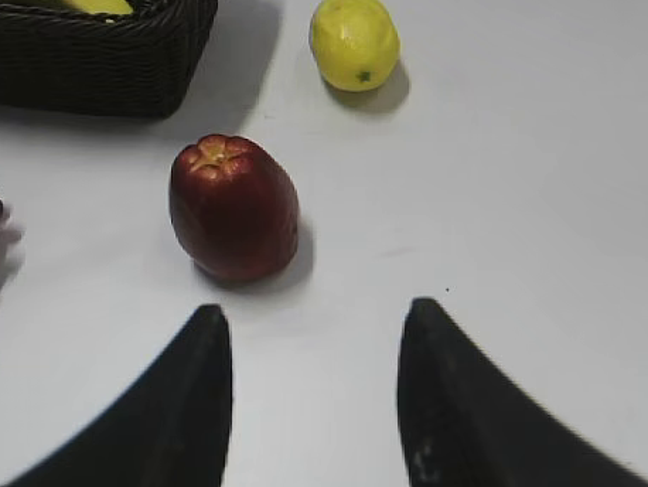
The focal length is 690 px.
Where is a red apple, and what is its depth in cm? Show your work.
Pixel: (235, 207)
Edges: (234, 136), (234, 283)
Size in pixels = 283 − 136 = 147 px
Real size ≈ 8.6 cm
Depth = focal length × real size / size in pixels = 690 × 8.6 / 147 = 40.4 cm
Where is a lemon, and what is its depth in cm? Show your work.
Pixel: (355, 38)
Edges: (314, 55), (395, 28)
Size in pixels = √((395 − 314)² + (55 − 28)²) = 85 px
Real size ≈ 6.0 cm
Depth = focal length × real size / size in pixels = 690 × 6.0 / 85 = 48.7 cm
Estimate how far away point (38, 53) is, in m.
0.469
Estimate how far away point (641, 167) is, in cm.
44.3
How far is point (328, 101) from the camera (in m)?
0.522
